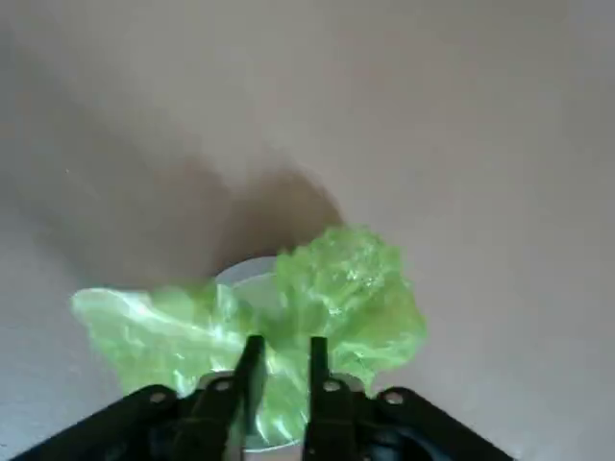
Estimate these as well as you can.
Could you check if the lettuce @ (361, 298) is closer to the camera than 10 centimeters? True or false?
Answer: false
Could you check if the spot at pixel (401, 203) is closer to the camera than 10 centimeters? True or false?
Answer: false
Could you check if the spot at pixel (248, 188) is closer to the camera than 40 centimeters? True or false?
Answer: true
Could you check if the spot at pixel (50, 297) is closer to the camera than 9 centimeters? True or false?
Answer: false
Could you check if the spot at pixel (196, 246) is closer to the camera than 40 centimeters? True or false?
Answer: true
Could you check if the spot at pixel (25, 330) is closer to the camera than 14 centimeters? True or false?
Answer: false
